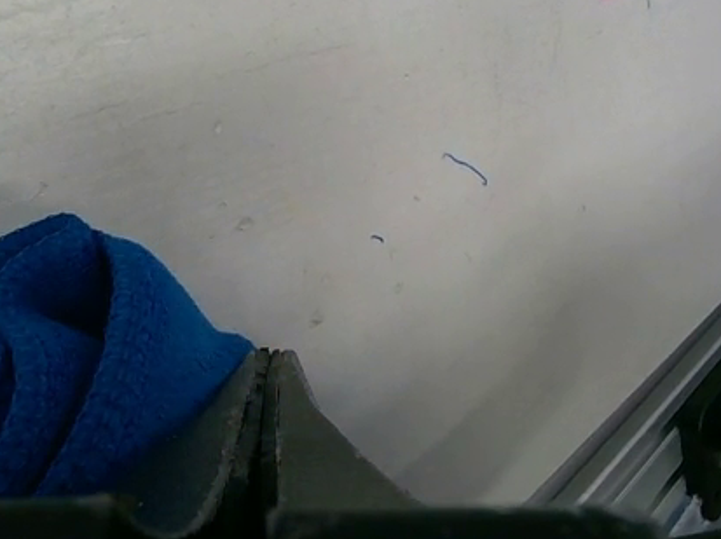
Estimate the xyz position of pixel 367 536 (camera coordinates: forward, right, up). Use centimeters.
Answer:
(3.3, 0.0, -1.3)

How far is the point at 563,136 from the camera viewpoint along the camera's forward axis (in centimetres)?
25.9

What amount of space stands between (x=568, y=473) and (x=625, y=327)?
0.227ft

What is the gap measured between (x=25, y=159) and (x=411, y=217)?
0.373 feet

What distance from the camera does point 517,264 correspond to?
0.25 m

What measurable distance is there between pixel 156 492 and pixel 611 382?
10.47 inches

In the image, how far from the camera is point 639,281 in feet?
1.02

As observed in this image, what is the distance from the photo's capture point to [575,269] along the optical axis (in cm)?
27.5

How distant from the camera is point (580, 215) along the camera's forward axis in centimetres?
27.3

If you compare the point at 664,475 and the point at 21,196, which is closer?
the point at 21,196

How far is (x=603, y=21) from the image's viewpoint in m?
0.27

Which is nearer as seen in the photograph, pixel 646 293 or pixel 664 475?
pixel 646 293

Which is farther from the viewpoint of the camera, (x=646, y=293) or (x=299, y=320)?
(x=646, y=293)

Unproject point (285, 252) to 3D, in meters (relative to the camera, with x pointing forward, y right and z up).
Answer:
(0.179, -0.020, 0.005)

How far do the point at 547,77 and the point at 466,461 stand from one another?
140 millimetres

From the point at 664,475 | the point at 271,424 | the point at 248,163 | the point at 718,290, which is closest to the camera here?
the point at 271,424

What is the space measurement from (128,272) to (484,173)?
0.14 meters

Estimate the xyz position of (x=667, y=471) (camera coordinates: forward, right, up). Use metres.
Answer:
(0.344, 0.149, -0.098)

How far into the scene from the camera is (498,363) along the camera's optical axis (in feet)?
0.81

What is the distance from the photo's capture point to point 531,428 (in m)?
0.27

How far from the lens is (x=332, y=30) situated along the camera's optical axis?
0.594 feet

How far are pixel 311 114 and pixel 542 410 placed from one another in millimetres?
156

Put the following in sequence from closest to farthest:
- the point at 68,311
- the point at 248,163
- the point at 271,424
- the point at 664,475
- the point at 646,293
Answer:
the point at 271,424, the point at 68,311, the point at 248,163, the point at 646,293, the point at 664,475
